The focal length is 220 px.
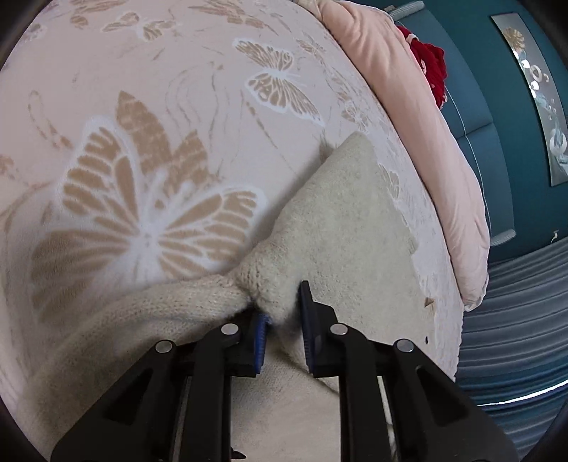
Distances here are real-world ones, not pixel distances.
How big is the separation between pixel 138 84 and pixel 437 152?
2.359ft

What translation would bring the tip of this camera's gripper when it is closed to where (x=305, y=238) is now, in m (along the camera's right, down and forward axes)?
(0.014, -0.030, 0.010)

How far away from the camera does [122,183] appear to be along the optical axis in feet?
0.266

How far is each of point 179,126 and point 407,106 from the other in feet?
2.033

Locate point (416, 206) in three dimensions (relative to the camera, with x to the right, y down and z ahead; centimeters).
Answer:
(30.9, -5.7, 43.7)

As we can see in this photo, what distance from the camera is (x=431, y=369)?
0.162 ft

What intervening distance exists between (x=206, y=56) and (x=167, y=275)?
6.54 inches

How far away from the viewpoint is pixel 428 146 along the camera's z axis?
0.515 m

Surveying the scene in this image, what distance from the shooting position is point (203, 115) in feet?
0.390

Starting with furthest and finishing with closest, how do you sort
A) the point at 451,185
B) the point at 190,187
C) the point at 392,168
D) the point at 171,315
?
the point at 451,185, the point at 392,168, the point at 190,187, the point at 171,315

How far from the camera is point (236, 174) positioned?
129 millimetres

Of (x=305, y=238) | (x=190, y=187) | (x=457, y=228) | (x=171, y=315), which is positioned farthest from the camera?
(x=457, y=228)

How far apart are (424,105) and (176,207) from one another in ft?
2.270

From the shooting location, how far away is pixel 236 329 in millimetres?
76

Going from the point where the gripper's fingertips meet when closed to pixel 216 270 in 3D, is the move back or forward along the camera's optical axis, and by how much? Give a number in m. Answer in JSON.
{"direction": "back", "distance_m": 0.023}

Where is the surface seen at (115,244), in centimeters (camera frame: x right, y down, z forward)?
(-7.4, 0.6, 7.5)

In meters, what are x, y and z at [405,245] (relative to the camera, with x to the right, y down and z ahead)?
(0.176, 0.021, 0.281)

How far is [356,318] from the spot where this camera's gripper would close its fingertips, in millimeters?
81

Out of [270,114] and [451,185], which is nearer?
[270,114]

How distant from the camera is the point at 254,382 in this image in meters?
0.095

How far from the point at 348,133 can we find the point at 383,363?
27.0 centimetres

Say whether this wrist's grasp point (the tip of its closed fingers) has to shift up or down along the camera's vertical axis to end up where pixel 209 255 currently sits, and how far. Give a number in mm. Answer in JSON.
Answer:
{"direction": "up", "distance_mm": 22}

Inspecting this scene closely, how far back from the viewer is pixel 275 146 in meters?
0.158

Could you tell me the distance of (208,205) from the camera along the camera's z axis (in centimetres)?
11.2

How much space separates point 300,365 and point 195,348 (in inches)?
2.96

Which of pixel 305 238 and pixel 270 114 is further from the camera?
pixel 270 114
